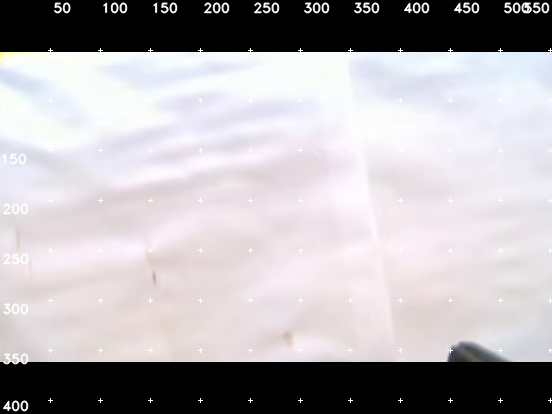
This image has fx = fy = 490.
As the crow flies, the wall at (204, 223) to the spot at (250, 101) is 17.1 centimeters.
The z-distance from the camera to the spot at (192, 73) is 62.1 centimeters.
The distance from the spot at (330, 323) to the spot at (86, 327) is 32.4 centimeters.
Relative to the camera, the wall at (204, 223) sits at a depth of 63.8 centimeters.
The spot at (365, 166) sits 68.2 centimeters from the camera.
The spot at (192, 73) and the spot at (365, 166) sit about 25.9 centimeters from each other.
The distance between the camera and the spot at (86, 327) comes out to 61.3 centimeters.
